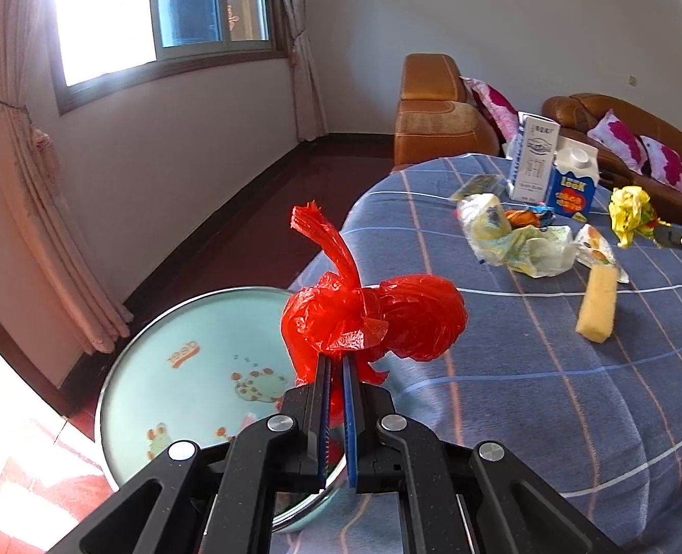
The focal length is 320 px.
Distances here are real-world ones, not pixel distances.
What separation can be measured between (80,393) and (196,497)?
3.894ft

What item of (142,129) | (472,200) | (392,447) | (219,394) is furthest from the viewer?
(142,129)

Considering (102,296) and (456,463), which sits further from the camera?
(102,296)

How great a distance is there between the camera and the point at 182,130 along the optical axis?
1205mm

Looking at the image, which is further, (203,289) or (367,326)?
(203,289)

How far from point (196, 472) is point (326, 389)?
4.9cm

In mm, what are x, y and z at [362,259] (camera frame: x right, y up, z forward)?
(21, 16, 295)

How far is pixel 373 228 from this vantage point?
33.5 cm

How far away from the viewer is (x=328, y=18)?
6.336 ft

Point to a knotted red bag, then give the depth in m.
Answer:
(376,322), 0.119 m

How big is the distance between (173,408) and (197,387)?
4.0cm

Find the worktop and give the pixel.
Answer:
[565, 409]

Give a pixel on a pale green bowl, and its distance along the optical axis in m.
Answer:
(192, 383), 0.303 m

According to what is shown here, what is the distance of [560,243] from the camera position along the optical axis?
261 millimetres

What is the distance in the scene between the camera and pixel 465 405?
0.169m

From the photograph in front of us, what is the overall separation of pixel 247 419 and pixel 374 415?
14.10 inches

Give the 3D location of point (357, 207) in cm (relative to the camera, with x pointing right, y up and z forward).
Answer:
(2.1, 8.8, 38.9)

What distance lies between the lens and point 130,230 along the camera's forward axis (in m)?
1.022

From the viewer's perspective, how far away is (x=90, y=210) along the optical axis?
0.817 meters

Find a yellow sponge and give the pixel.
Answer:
[598,302]

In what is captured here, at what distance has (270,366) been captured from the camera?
34.9cm
